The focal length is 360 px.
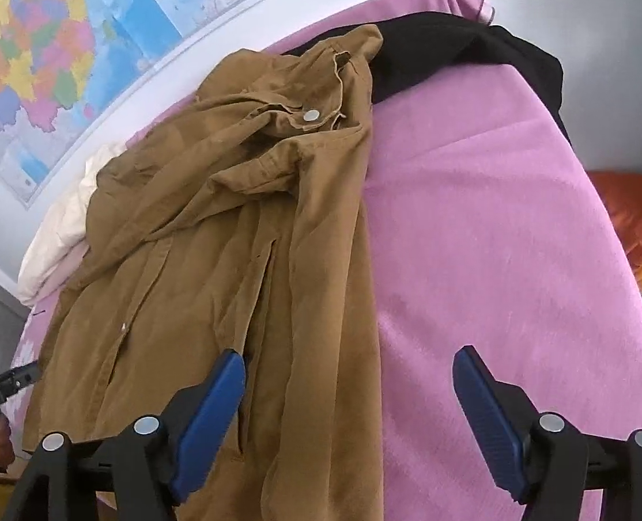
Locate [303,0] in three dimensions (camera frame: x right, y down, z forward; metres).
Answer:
(-0.031, -0.370, 0.411)

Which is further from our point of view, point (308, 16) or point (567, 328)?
point (308, 16)

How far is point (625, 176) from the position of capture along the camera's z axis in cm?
48.4

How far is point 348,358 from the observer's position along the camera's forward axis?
146mm

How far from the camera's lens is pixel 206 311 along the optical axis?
0.225 meters

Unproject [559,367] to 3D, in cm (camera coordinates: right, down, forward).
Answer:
(9.1, 4.1, 11.0)

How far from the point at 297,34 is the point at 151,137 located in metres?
0.250

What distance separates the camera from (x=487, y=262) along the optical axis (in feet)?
0.505

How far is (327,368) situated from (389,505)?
0.203ft

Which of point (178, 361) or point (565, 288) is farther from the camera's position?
point (178, 361)

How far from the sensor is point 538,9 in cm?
35.6

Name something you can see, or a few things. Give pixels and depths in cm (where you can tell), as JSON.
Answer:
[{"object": "map", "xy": [59, 35]}, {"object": "black garment", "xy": [462, 46], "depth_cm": 25.2}, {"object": "bed", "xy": [491, 265], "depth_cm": 15.2}]

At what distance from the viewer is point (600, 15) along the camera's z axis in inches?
12.68

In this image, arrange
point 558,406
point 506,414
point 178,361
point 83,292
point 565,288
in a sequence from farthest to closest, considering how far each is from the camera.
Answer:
point 83,292
point 178,361
point 565,288
point 558,406
point 506,414

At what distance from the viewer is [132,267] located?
352mm

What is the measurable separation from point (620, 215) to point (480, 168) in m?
0.500

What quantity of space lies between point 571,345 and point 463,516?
7.8 cm

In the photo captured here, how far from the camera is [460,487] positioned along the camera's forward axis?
104 millimetres
